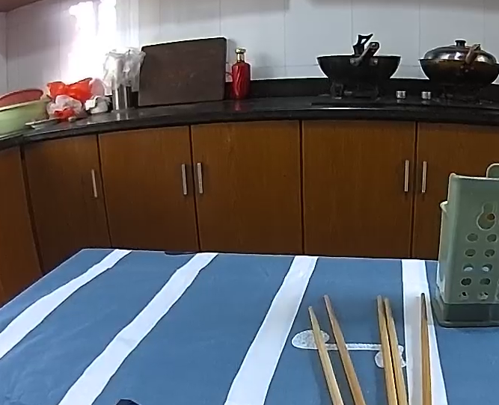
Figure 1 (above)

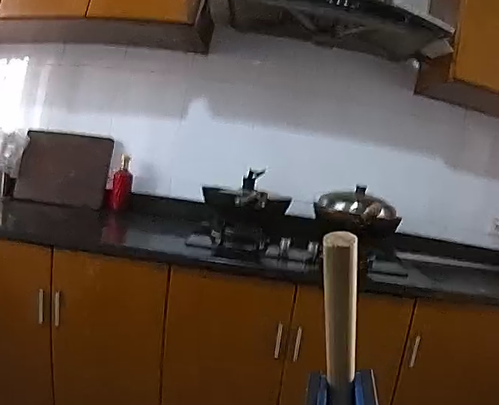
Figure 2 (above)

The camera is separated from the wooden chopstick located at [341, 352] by 0.3 ft.
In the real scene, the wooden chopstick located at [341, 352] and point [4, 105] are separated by 7.1 ft, point to point.
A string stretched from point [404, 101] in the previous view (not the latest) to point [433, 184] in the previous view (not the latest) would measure 1.1 ft.
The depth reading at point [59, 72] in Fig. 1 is 7.4 ft.
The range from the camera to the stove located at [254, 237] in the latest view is 5.1 ft.
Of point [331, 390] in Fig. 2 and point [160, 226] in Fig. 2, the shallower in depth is point [331, 390] in Fig. 2.
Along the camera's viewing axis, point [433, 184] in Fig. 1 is 4.8 ft out.
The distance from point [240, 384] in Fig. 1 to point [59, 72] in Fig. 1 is 7.6 ft.
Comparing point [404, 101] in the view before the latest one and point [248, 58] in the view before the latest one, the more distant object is point [248, 58] in the view before the latest one.
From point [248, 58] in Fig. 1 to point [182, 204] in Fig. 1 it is 2.6 ft.
